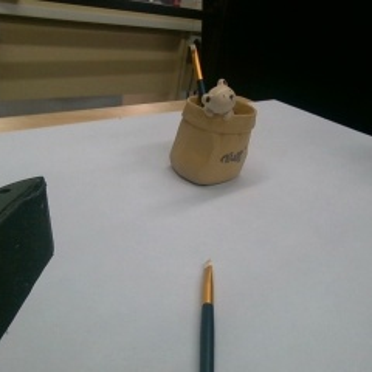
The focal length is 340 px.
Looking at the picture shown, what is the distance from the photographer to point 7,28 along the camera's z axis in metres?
1.364

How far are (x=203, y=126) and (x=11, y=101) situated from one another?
4.839ft

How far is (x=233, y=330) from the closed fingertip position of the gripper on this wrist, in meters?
0.126

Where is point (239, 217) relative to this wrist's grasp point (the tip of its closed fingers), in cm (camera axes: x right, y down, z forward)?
(4.2, 2.8, 20.2)

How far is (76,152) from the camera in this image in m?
0.376

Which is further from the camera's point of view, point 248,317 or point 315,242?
point 315,242

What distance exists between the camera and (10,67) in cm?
143.9

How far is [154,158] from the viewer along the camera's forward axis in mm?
394

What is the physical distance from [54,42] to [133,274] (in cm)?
156.1

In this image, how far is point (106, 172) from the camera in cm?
34.7

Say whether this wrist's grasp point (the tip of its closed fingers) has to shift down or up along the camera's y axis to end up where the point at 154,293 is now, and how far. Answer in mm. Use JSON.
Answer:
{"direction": "down", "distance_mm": 68}

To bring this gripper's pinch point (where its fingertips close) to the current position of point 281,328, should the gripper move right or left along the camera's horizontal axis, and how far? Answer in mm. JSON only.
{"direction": "right", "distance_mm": 52}

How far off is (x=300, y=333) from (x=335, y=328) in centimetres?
2.7

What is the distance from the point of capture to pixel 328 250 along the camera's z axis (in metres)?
0.292

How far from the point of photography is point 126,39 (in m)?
1.705

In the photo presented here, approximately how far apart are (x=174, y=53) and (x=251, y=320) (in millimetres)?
1912

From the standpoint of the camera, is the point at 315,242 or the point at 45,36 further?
the point at 45,36

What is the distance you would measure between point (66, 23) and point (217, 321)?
5.310 feet

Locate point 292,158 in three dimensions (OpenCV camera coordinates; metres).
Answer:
(0.145, -0.037, 0.463)

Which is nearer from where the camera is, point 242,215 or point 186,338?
point 186,338

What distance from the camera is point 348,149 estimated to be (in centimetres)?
52.9

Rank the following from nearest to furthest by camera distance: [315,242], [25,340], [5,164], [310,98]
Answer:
[25,340] < [315,242] < [5,164] < [310,98]

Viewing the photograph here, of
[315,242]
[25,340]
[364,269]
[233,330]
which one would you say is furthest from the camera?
[315,242]

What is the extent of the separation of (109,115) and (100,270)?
36.8 centimetres

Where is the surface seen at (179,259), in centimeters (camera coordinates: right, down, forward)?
(-0.5, 5.5, 25.0)

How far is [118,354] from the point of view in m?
0.178

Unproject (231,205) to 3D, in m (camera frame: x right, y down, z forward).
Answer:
(0.044, 0.019, 0.330)
